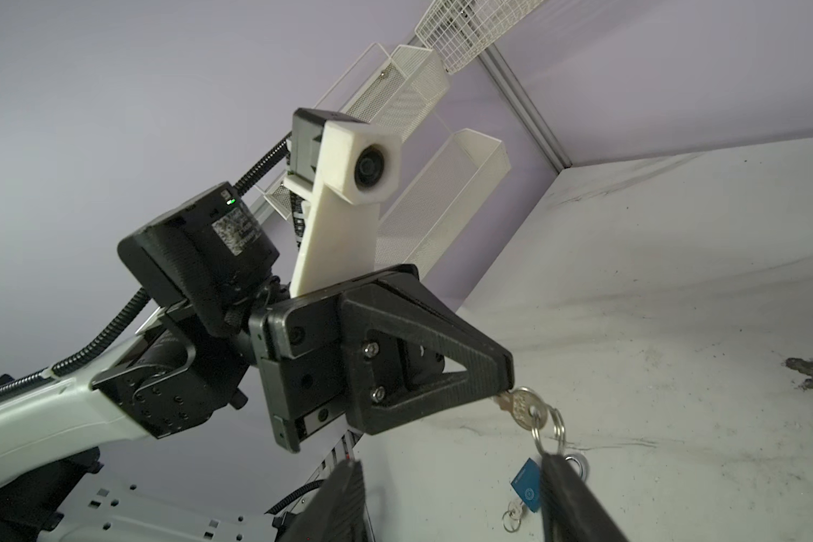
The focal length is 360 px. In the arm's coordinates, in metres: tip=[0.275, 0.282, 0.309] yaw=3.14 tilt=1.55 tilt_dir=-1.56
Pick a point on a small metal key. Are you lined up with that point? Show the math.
Small metal key: at (520, 402)
Spot straight below the gripper: below the image
Offset right in the image ~ 0.008 m
Offset up in the image ~ 0.043 m
Image right, in the arm's axes = (cos(yaw), sin(yaw)) = (cos(3.14), sin(3.14)) = (-1.000, 0.002)
Image up, in the arm's axes = (-sin(yaw), cos(yaw)) = (-0.002, -1.000)
Move = offset right * image right + offset up * image up = 0.008 * (-1.000, 0.002) + 0.043 * (-0.002, -1.000) = (-0.008, -0.043) m
New position = tip + move = (0.275, 0.282) + (-0.008, -0.043) = (0.267, 0.239) m
Distance to move = sqrt((-0.008)**2 + (-0.043)**2) = 0.044 m
Lined up (within 0.02 m)? 0.044 >= 0.02, so no
